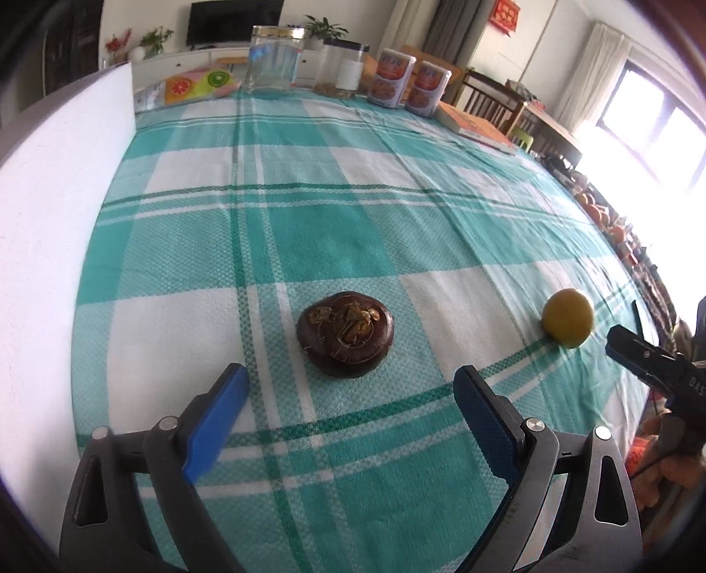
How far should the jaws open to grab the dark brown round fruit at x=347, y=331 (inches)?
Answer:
1.7
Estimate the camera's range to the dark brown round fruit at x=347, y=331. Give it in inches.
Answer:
4.6
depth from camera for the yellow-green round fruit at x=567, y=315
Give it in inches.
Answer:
6.3
